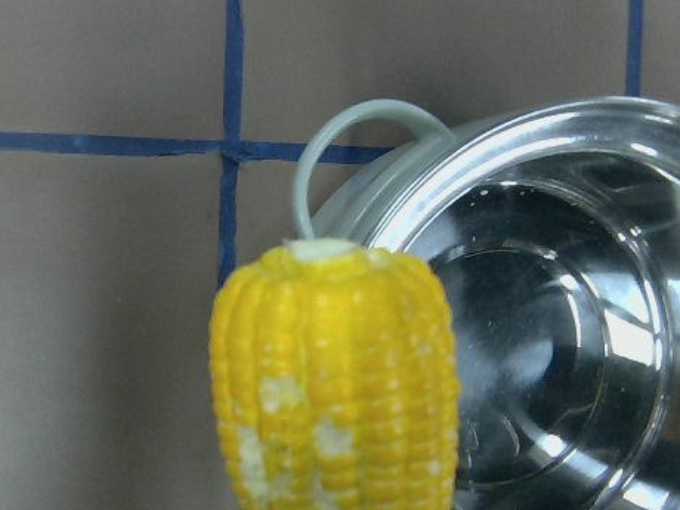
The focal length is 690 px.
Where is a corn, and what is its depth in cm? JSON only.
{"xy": [333, 358], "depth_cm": 11.5}
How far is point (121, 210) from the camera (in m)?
0.36
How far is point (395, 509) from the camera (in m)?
0.12
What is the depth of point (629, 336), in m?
0.38
